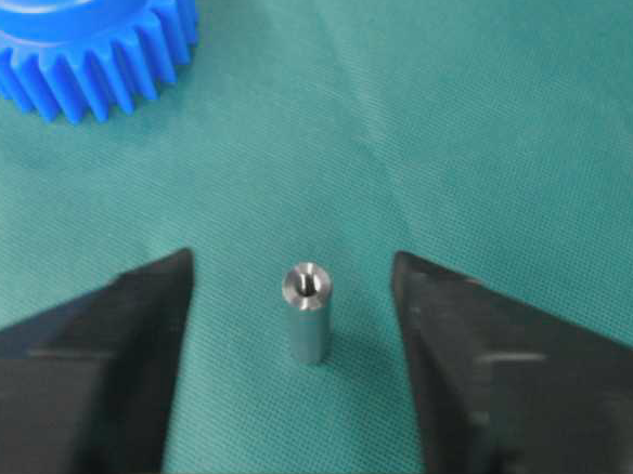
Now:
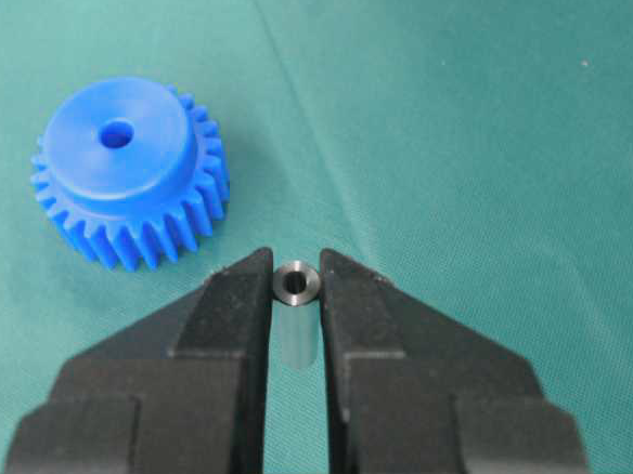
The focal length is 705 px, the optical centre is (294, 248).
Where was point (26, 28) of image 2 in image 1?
out of view
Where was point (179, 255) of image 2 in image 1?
[134, 105]
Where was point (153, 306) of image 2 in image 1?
[102, 164]
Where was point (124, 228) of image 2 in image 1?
[61, 57]
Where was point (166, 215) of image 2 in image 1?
[114, 42]
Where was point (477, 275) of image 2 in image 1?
[500, 126]
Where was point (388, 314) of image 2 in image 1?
on the gripper
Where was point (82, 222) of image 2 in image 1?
[9, 49]
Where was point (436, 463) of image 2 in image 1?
on the gripper
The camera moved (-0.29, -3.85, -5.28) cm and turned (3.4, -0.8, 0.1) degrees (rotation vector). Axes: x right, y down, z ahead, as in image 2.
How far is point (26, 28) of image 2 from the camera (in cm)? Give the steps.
Same point in image 1: out of view, so can't triangulate
Estimated depth ≈ 36.5 cm
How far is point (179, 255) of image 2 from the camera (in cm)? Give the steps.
Same point in image 1: (134, 105)
Lens distortion: small
Without the rotation = (134, 105) rotated by (-3.4, 0.8, -0.1) degrees = (146, 149)
Disparity in y = 149 − 255 = -106 px
Pixels from centre = 149 − 248 = -99 px
Depth = (focal length × move down − pixels from centre × move ahead) ÷ disparity = (705 × (-3.85) − (-99) × (-5.28)) ÷ (-106) = (-2714.25 − 522.72) ÷ (-106) = -3236.97 ÷ (-106) = 30.5 cm
